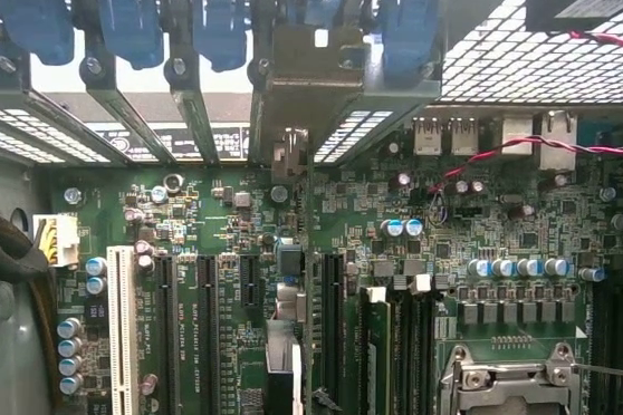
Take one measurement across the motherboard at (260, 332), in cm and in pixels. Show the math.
Real span: about 27.1 cm
Edges: (60, 344), (590, 313)
Span in the image = sqrt((590 - 60)^2 + (344 - 313)^2) = 531 px
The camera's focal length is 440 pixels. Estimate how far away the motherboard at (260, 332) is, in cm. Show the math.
Distance = focal length * real span / span in the image = 440 * 27.1 / 531 = 22.5 cm
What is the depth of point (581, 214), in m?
0.226
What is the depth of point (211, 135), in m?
0.160
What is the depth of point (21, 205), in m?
0.197
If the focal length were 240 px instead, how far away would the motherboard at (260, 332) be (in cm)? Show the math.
Distance = focal length * real span / span in the image = 240 * 27.1 / 531 = 12.2 cm
